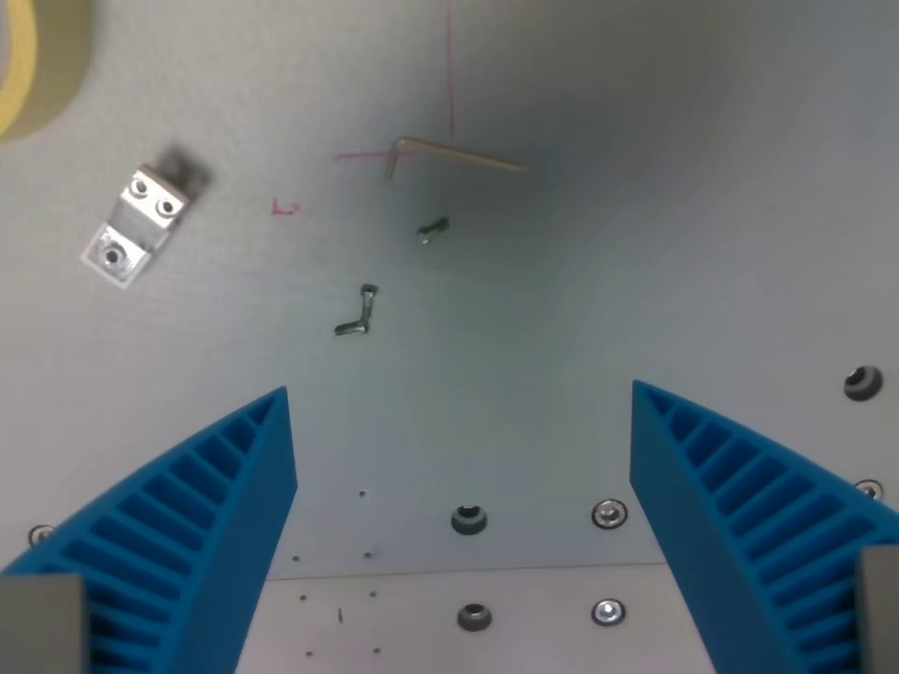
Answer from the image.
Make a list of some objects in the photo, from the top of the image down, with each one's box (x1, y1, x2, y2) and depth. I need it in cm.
yellow tape roll: [0, 0, 91, 140], 30.0 cm
silver metal bracket: [81, 166, 190, 289], 33.5 cm
small metal screw: [129, 178, 147, 198], 33.3 cm
small metal screw: [417, 218, 450, 246], 36.8 cm
small metal screw: [855, 479, 884, 501], 42.2 cm
small metal screw: [591, 498, 628, 529], 42.7 cm
small metal screw: [28, 525, 55, 548], 42.8 cm
small metal screw: [591, 598, 626, 626], 44.5 cm

